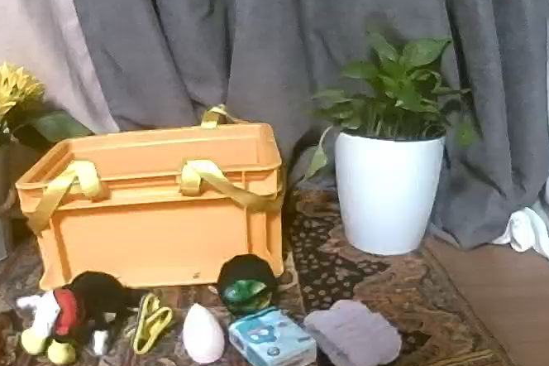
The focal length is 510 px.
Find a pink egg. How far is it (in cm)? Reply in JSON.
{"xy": [203, 334], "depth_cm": 46.7}
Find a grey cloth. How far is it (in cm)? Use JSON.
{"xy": [354, 337], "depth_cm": 44.0}
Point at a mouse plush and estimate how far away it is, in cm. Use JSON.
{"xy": [79, 312], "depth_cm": 45.5}
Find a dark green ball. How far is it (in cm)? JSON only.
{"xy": [246, 281], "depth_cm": 51.0}
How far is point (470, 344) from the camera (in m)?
0.480
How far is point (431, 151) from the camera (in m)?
0.572
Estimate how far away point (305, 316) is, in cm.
48.8
